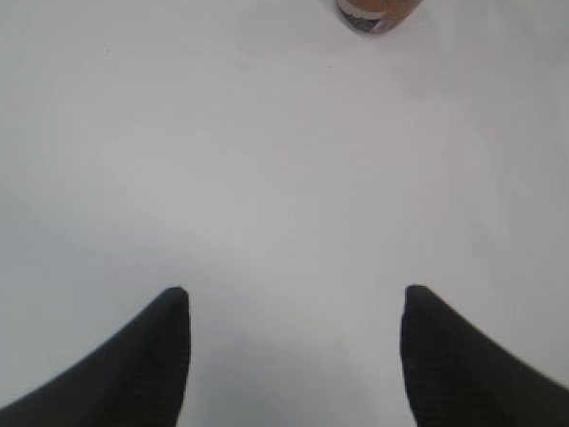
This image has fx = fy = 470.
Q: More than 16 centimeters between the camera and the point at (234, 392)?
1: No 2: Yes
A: 2
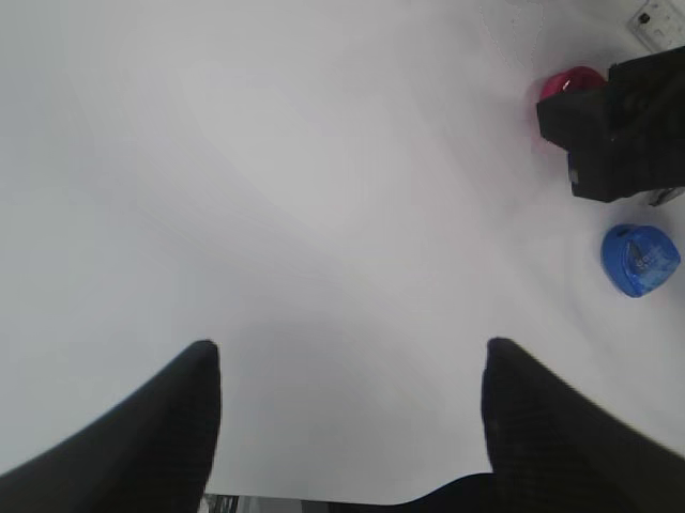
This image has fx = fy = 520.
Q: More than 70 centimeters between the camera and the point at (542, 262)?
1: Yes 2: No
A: 2
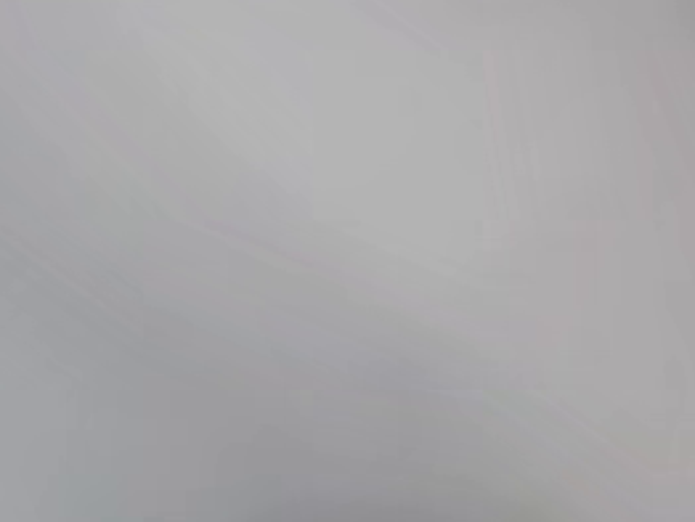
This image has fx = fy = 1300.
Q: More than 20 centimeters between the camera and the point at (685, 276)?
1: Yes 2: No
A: 1
